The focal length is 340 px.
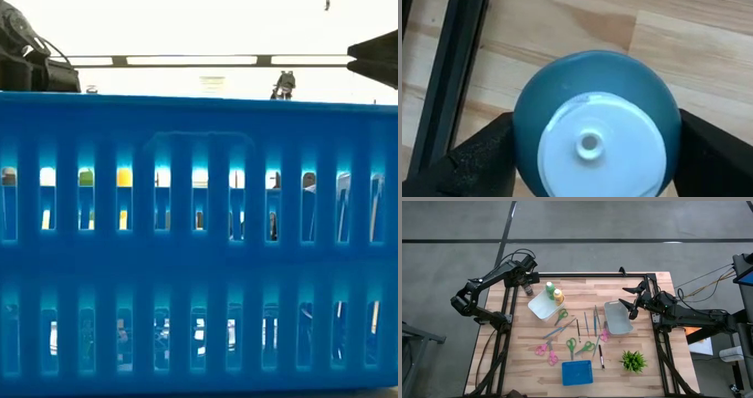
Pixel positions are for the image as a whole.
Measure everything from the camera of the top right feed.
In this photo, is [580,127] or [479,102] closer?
[580,127]

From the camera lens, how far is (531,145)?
0.09 metres

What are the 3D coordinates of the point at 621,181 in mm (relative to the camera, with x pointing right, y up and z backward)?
(10, -19, -81)

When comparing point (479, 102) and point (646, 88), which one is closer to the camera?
point (646, 88)

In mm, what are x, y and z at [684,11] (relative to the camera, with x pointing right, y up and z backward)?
(72, 59, -227)

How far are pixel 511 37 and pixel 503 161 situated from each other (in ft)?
0.52

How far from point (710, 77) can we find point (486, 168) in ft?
0.64

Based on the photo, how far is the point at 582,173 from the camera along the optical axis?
0.263ft

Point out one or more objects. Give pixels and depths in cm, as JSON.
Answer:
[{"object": "black frame rail", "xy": [448, 32], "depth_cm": 21.0}, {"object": "dark grey squeeze bottle", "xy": [594, 130], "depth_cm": 7.9}, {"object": "rounded shoulder", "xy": [530, 126], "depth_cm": 8.8}]

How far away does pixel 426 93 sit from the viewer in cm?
21.5

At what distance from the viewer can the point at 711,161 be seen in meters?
0.08

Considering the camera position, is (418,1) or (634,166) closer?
(634,166)

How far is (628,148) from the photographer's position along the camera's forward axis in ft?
0.26

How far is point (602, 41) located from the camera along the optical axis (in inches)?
9.05

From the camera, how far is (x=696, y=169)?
0.09 meters

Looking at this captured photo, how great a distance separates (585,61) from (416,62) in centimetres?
18.6

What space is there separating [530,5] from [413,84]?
0.10m

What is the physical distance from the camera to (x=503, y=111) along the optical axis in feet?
0.77
